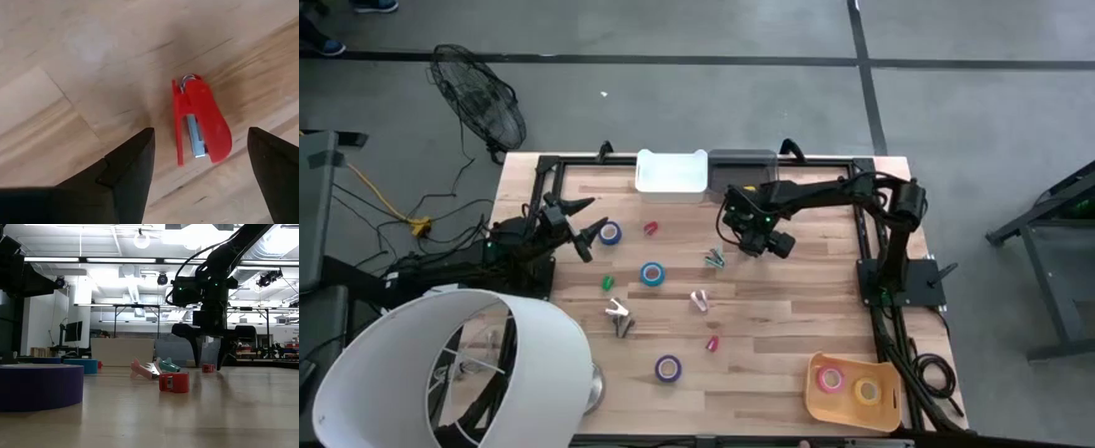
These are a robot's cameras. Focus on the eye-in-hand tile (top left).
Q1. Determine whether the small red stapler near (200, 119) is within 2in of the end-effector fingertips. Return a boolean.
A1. True

